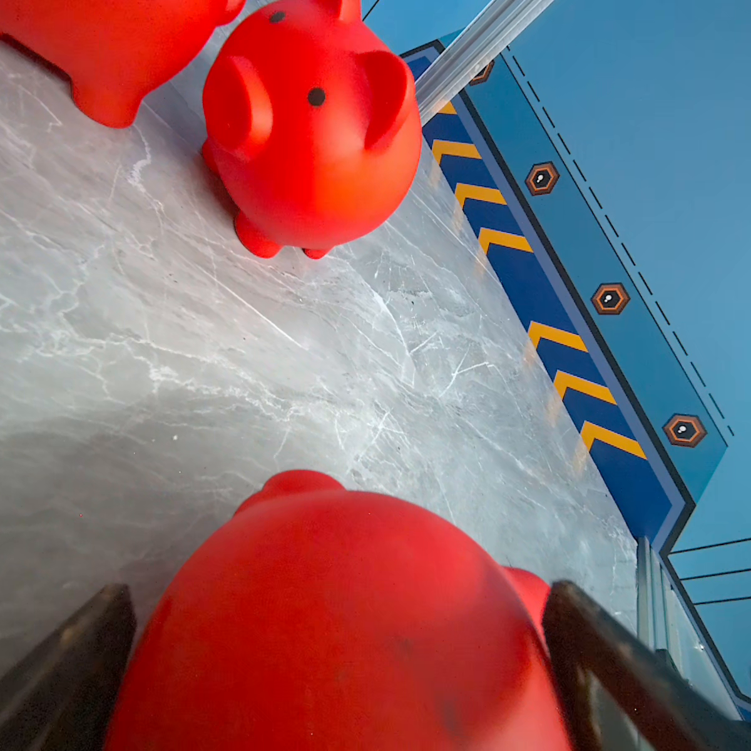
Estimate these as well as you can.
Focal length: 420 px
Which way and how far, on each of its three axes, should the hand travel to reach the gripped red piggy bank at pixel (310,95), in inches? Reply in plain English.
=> To get to the gripped red piggy bank at pixel (310,95): 0.5 inches to the left, 4.1 inches up and 5.1 inches forward.
